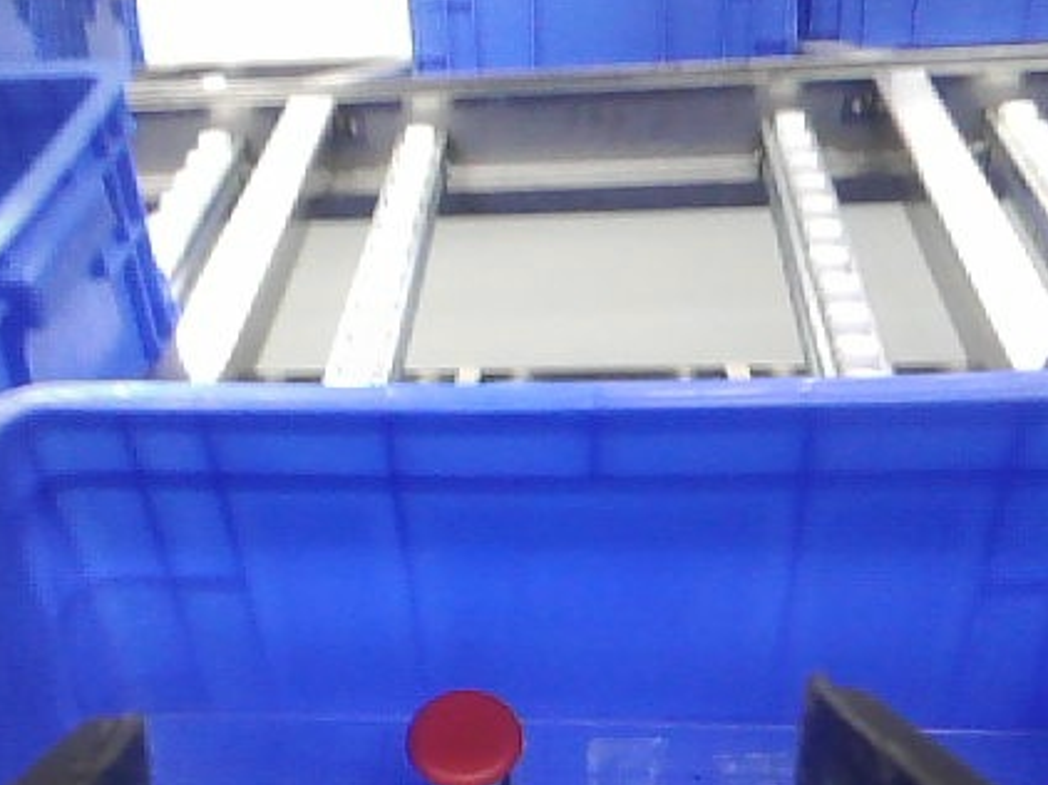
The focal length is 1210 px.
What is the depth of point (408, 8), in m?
1.306
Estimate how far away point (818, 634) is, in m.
0.444
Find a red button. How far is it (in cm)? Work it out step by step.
Location: (463, 741)
Edge pixels: (408, 741), (522, 741)
Size in the image = 522 - 408 = 114 px
True size ≈ 3.7 cm
Distance = focal length · true size / size in the image = 1210 · 3.7 / 114 = 39.3 cm
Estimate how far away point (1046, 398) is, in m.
0.377
